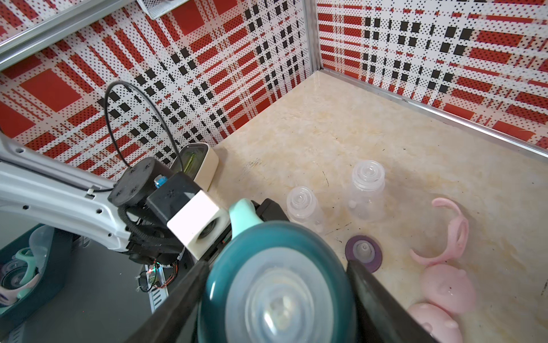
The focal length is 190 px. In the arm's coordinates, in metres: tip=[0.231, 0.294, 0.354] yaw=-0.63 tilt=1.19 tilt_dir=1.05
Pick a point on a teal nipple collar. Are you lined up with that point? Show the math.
Teal nipple collar: pixel (225, 267)
Spot straight below the gripper: (277, 278)
Offset right in the image ≈ -0.015 m
Offset up in the image ≈ -0.002 m
Image right, in the arm's axes = (cos(yaw), sin(yaw)) = (cos(-0.63), sin(-0.63)) = (0.808, -0.589)
Image up, in the arm's axes = (-sin(yaw), cos(yaw)) = (0.589, 0.808)
Move = offset right × image right + offset up × image up = -0.015 × (0.808, -0.589) + (-0.002) × (0.589, 0.808) = (-0.013, 0.007) m
Goal = tip + move = (0.231, 0.294) + (-0.013, 0.007) = (0.218, 0.301) m
Distance to move = √((-0.013)² + 0.007²) = 0.015 m
Lined up (within 0.02 m)? 0.015 < 0.02, so yes
